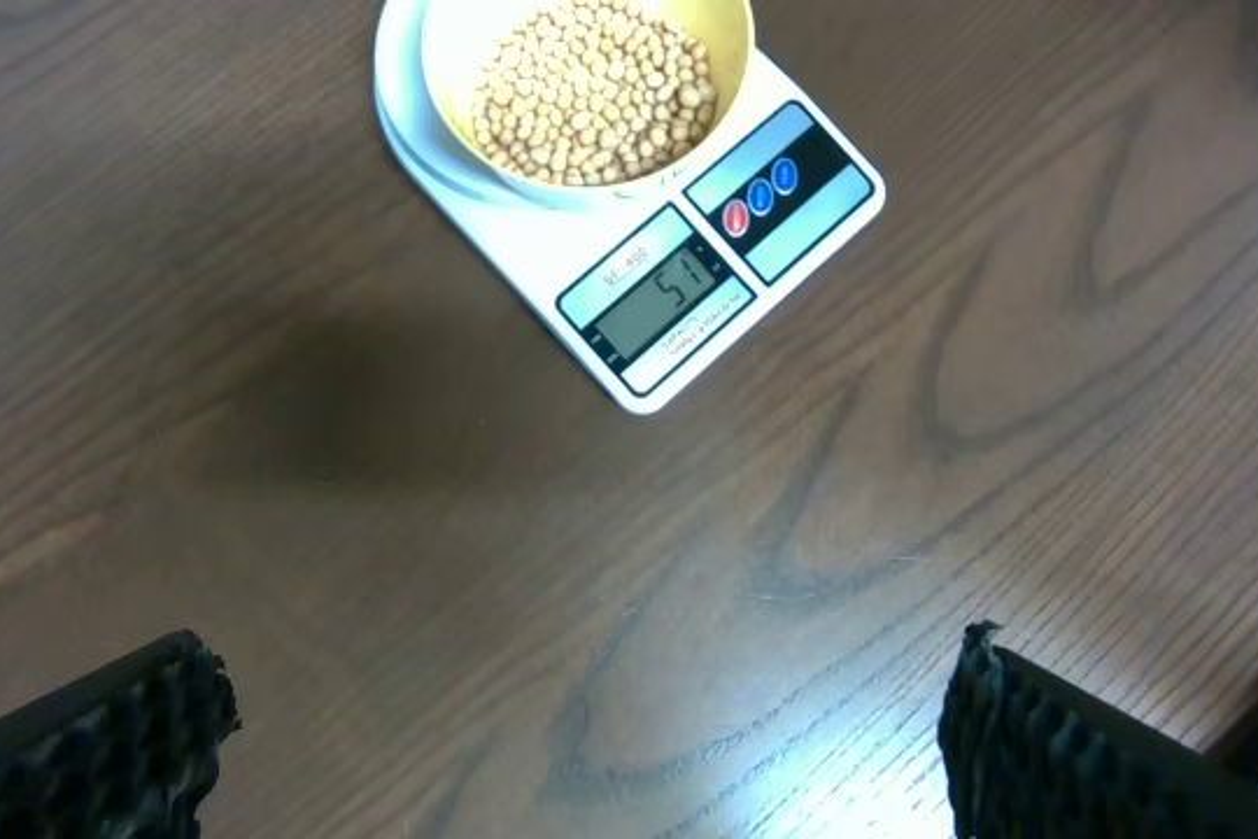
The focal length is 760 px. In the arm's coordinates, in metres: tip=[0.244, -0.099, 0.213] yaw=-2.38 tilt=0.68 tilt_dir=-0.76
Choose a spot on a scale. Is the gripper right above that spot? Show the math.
Scale: at (536, 234)
Spot straight below the gripper: (608, 621)
Gap right in the image ≈ -0.031 m
Gap up in the image ≈ 0.158 m
Image right, in the arm's axes = (cos(yaw), sin(yaw)) = (cos(-2.38), sin(-2.38)) = (-0.724, -0.690)
Image up, in the arm's axes = (-sin(yaw), cos(yaw)) = (0.690, -0.724)
Move = gap right × image right + gap up × image up = -0.031 × (-0.724, -0.690) + 0.158 × (0.690, -0.724) = (0.131, -0.093) m
New position = tip + move = (0.244, -0.099) + (0.131, -0.093) = (0.375, -0.192) m
Length of the move = √(0.131² + (-0.093)²) = 0.161 m
Lined up (within 0.02 m)? 0.161 ≥ 0.02, so no
